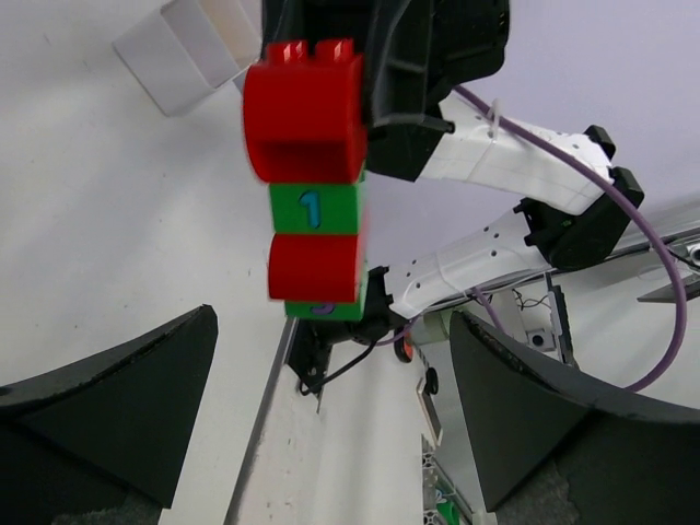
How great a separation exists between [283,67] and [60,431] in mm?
102

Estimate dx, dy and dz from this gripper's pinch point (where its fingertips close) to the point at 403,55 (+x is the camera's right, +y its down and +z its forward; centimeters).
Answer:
(3.0, -11.0, 3.8)

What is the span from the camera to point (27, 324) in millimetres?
293

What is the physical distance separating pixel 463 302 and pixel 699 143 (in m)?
0.508

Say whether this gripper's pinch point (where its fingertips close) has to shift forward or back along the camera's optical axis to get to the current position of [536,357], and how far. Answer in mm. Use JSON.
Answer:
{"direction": "back", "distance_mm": 50}

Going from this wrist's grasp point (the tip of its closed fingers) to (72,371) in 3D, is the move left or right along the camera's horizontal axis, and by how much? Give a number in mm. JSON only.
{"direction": "left", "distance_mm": 52}

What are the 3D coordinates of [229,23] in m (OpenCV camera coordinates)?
(-0.144, -0.292, 0.511)

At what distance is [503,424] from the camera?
97 millimetres

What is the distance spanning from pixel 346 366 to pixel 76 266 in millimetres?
378

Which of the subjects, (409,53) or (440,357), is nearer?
(409,53)

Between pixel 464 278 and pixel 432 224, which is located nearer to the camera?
pixel 464 278

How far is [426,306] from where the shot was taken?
1.826ft

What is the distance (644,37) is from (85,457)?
0.804 metres

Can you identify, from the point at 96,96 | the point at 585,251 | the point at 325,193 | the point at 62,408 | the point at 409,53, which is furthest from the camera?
the point at 585,251

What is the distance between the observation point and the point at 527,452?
84 millimetres

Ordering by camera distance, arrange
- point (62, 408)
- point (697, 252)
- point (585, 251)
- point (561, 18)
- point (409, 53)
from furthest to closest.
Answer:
point (697, 252)
point (561, 18)
point (585, 251)
point (409, 53)
point (62, 408)

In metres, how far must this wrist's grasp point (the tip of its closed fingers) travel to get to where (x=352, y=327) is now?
0.463

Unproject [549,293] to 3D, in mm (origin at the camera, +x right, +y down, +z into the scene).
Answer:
(365, 52, 773)

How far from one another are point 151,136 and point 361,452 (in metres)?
0.544

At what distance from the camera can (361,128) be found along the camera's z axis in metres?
0.145

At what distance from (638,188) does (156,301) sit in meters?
0.452

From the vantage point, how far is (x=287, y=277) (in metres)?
0.143

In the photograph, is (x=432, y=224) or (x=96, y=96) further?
(x=432, y=224)

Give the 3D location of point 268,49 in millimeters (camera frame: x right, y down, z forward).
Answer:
(-24, -63, 125)

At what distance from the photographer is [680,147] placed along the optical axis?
0.707 meters

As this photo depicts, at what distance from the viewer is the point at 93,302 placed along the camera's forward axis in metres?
0.342

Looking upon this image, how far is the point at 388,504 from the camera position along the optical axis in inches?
27.78
